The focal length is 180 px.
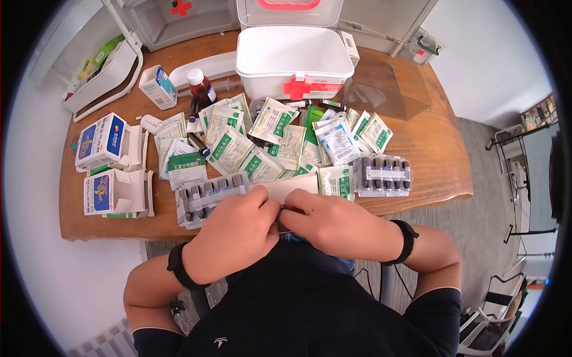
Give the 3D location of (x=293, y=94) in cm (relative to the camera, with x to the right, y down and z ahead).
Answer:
(1.6, -15.6, 31.7)

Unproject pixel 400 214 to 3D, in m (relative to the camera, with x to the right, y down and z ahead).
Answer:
(0.817, 0.259, 1.088)

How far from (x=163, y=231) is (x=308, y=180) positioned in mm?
307

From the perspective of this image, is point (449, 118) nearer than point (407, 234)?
No

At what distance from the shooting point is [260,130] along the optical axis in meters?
0.318

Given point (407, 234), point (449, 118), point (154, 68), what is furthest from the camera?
point (449, 118)

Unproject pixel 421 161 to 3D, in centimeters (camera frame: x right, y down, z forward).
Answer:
(35.0, -4.1, 37.2)

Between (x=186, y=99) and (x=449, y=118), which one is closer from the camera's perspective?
(x=186, y=99)

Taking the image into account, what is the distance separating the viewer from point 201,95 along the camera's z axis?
1.027 ft

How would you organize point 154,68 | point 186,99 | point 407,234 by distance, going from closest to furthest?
1. point 407,234
2. point 154,68
3. point 186,99

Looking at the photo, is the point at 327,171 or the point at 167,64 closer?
the point at 327,171

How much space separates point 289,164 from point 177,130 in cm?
23.9

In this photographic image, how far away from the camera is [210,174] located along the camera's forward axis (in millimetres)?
336

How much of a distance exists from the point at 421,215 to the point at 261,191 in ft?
4.509

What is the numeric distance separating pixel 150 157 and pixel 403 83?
70.2 cm

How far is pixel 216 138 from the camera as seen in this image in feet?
1.066

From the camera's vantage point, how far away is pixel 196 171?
0.325 metres

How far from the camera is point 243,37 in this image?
0.884 ft

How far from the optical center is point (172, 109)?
346mm

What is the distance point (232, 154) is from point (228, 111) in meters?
0.081

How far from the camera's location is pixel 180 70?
35.9cm

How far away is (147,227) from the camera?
0.992 ft

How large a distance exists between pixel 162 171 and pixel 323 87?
1.160 ft
